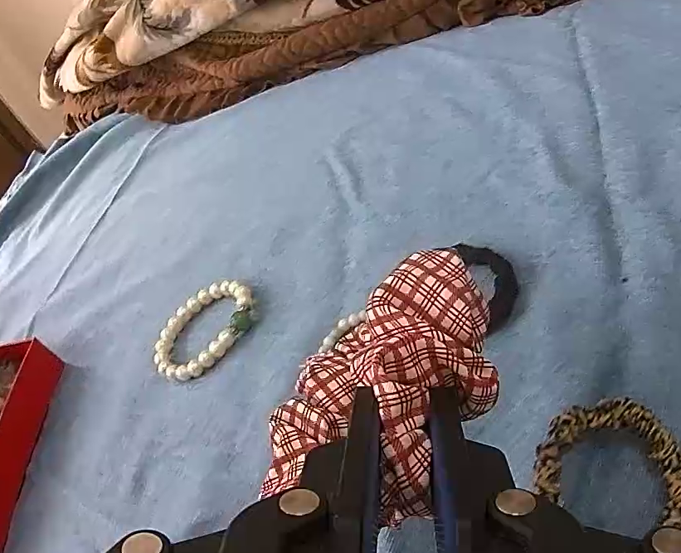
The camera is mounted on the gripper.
| depth to point [188, 10] | 46.0 centimeters |
| point [261, 468] camera range | 22.5 centimeters |
| point [464, 381] depth from viewpoint | 12.3 centimeters |
| point [39, 0] behind point [85, 322] (depth) | 52.1 centimeters |
| camera-nearest of point [186, 151] and point [398, 225] | point [398, 225] |
